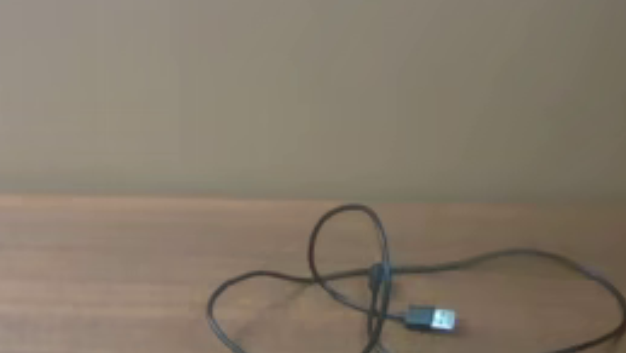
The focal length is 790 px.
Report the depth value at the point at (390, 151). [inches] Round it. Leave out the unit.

25

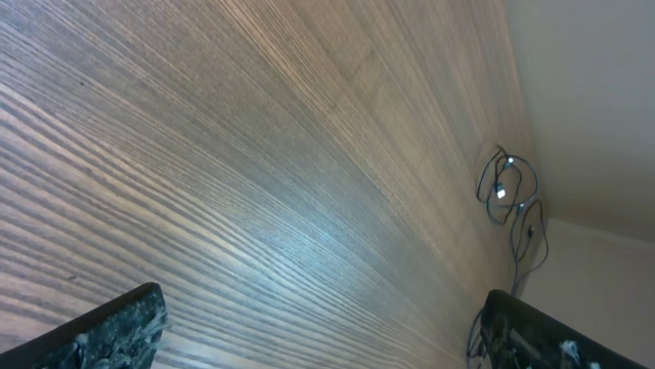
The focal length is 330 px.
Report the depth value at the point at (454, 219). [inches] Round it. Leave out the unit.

22

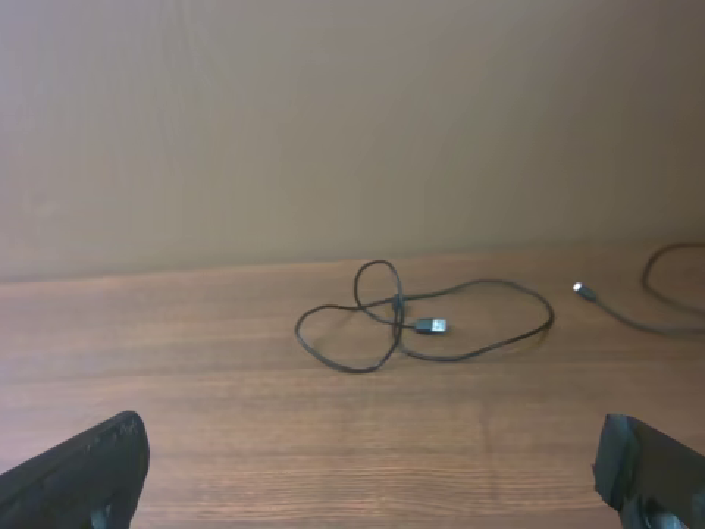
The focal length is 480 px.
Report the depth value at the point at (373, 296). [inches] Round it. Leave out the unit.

21

